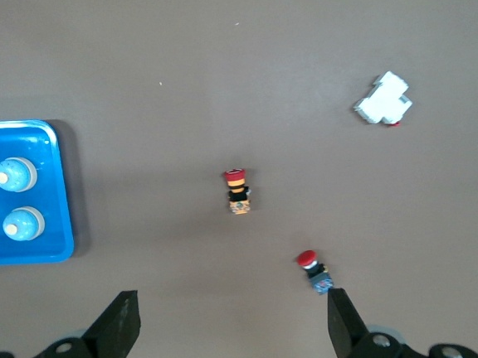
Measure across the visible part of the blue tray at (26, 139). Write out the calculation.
Physical span ≈ 26.4 cm
Edges: (30, 120), (30, 263)
Apparent span = 263 - 120 = 143 px
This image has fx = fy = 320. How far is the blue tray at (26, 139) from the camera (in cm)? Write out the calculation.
Depth = focal length · physical span / apparent span = 320 · 26.4 / 143 = 59.1 cm
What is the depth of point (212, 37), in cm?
54.9
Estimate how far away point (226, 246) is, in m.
0.612
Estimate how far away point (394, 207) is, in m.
0.590
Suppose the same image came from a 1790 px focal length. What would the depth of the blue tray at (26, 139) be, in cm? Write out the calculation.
Depth = focal length · physical span / apparent span = 1790 · 26.4 / 143 = 330.5 cm
